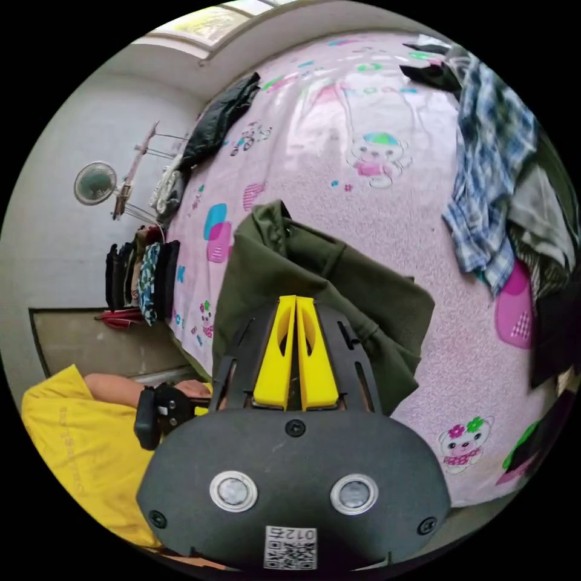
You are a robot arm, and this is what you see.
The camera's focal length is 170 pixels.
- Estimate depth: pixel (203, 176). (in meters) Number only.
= 0.607
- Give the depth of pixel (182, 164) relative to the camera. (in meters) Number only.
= 0.639
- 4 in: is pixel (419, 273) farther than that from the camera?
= yes
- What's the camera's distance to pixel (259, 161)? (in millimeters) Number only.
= 387
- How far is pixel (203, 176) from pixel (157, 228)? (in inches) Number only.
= 22.3
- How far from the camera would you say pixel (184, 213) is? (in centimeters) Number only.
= 68.1
